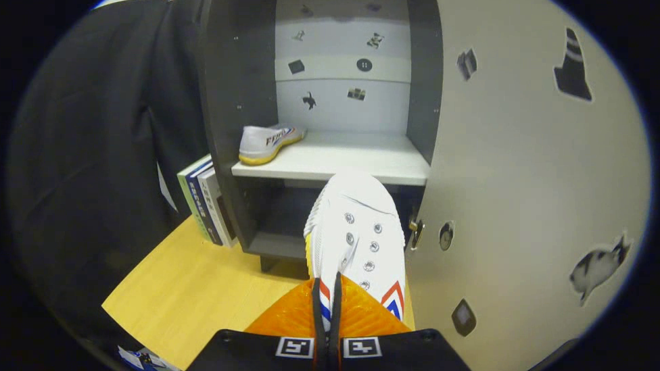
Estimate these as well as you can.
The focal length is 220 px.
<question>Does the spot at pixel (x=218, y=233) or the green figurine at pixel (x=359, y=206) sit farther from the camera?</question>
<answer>No green figurine in view, so I can't say.</answer>
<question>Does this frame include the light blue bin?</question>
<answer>no</answer>
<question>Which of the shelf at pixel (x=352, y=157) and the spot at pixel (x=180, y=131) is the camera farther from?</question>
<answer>the spot at pixel (x=180, y=131)</answer>
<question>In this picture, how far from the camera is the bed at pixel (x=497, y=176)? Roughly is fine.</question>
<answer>I don't see any bed in this image.</answer>
